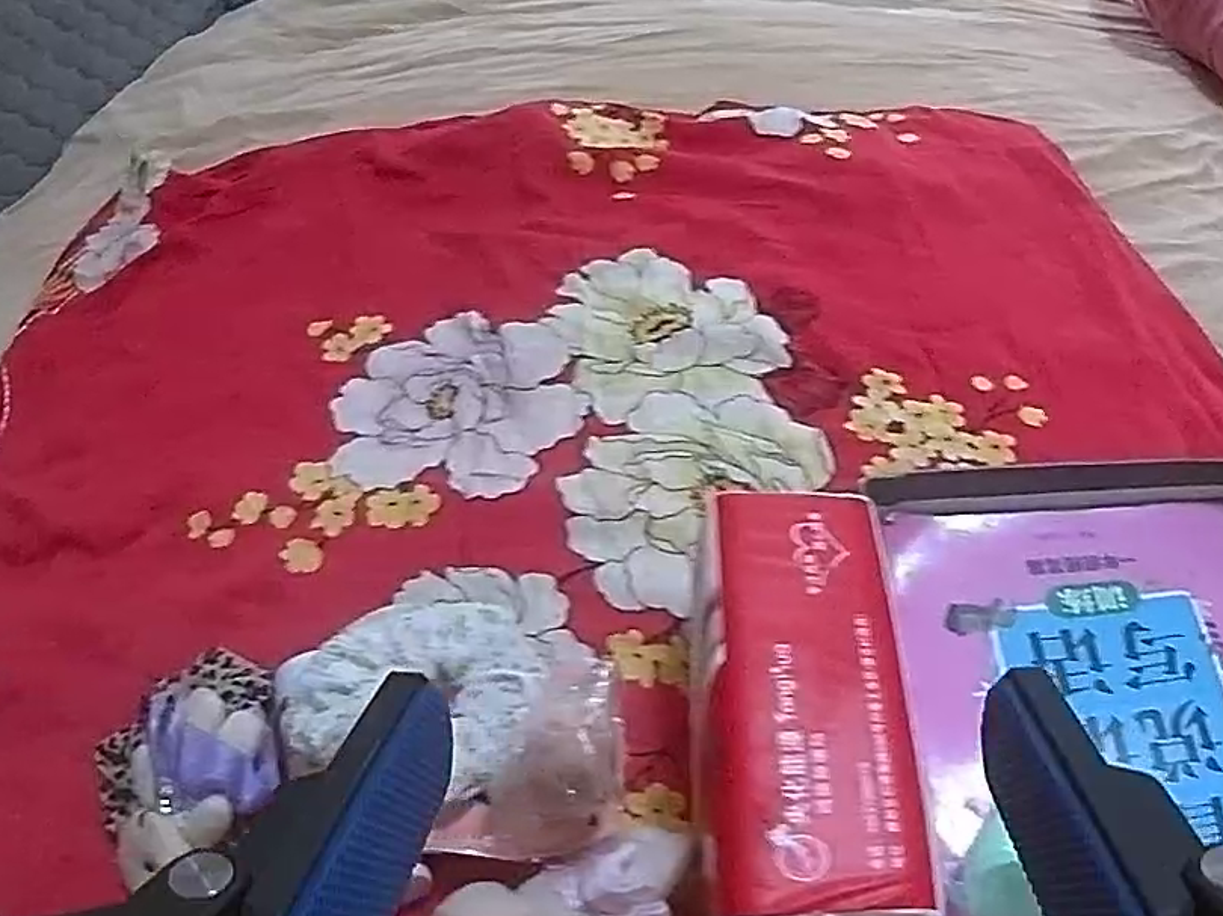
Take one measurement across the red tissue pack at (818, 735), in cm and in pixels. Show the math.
True size ≈ 7.4 cm
Edge pixels: (696, 738), (910, 733)
Size in pixels = √((910 − 696)² + (738 − 733)²) = 214 px
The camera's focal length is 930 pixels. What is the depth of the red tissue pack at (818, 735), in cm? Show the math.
Depth = focal length × true size / size in pixels = 930 × 7.4 / 214 = 32.2 cm
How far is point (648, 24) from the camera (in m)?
0.991
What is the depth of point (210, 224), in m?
0.675
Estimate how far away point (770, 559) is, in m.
0.355
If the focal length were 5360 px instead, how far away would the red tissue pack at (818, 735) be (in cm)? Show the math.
Depth = focal length × true size / size in pixels = 5360 × 7.4 / 214 = 185.3 cm
